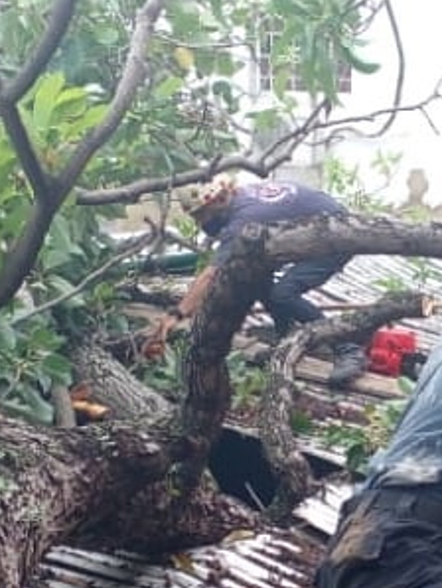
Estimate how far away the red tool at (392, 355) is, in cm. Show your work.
Opposite edges: (367, 355), (425, 355)
Actual size across the view: about 33.0 cm
Apparent size = 425 - 367 = 58 px
Focal length: about 1430 px
Distance = focal length * actual size / apparent size = 1430 * 33.0 / 58 = 813.6 cm
